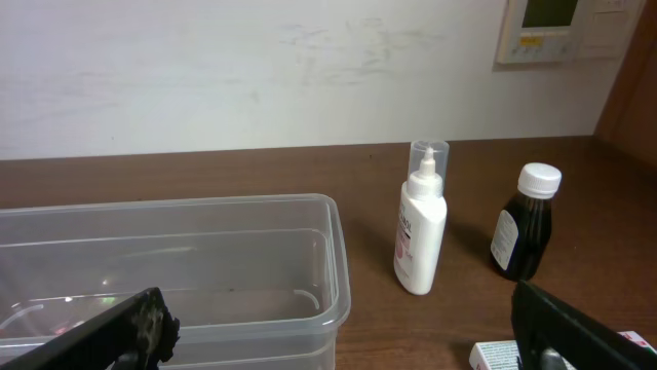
Measured in 3D, the distance from the point at (29,64) to the point at (632,220) is 0.90 m.
In this image, the depth of the point at (404,285) is roughly 0.32 m.
The z-distance from the camera to the point at (29,64) is 0.54 m.
